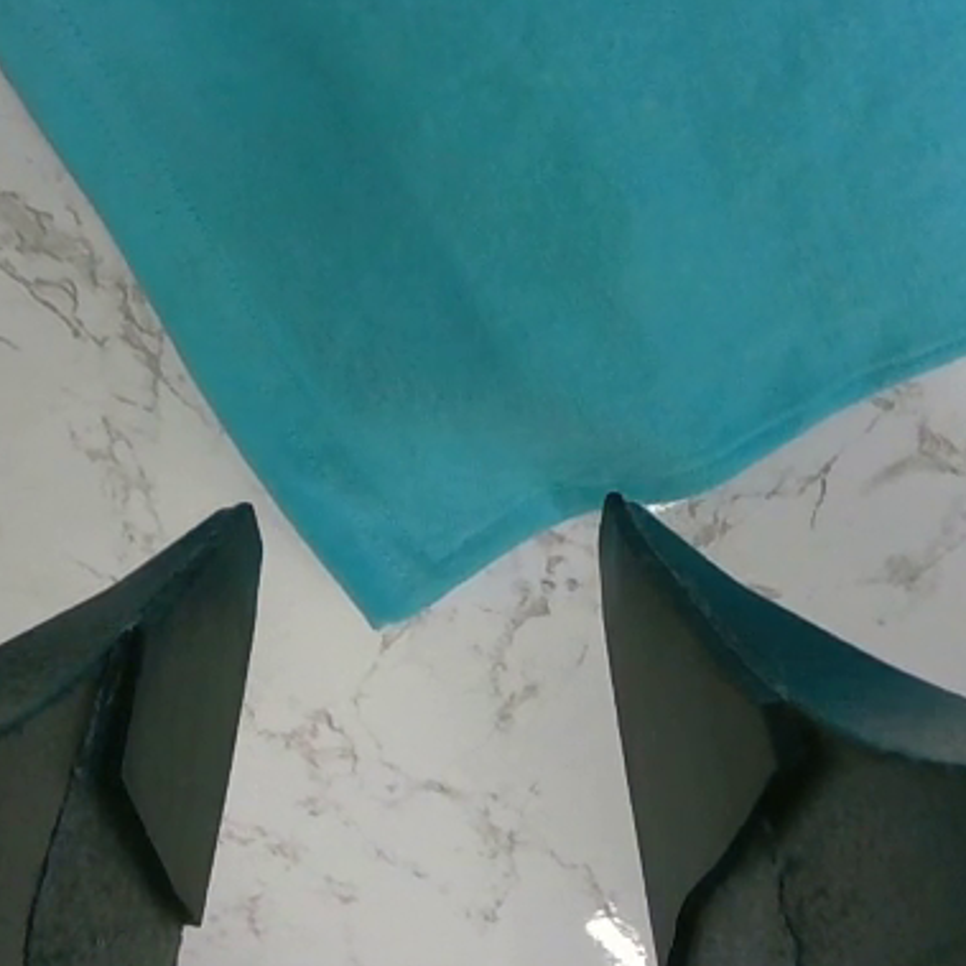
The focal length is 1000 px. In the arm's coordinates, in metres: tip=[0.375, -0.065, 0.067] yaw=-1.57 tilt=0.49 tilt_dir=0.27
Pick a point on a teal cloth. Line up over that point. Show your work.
Teal cloth: pixel (541, 144)
Going straight down, the gripper lands at: (464, 387)
Offset right in the picture ≈ 0.014 m
Offset up in the picture ≈ 0.047 m
Picture right, in the arm's axes = (cos(yaw), sin(yaw)) = (cos(-1.57), sin(-1.57)) = (0.001, -1.000)
Picture up, in the arm's axes = (-sin(yaw), cos(yaw)) = (1.000, 0.001)
Move = offset right × picture right + offset up × picture up = 0.014 × (0.001, -1.000) + 0.047 × (1.000, 0.001) = (0.047, -0.014) m
Target = tip + move = (0.375, -0.065) + (0.047, -0.014) = (0.422, -0.079) m
Distance to move = √(0.047² + (-0.014)²) = 0.049 m
Lined up already (within 0.02 m)? 0.049 ≥ 0.02, so no
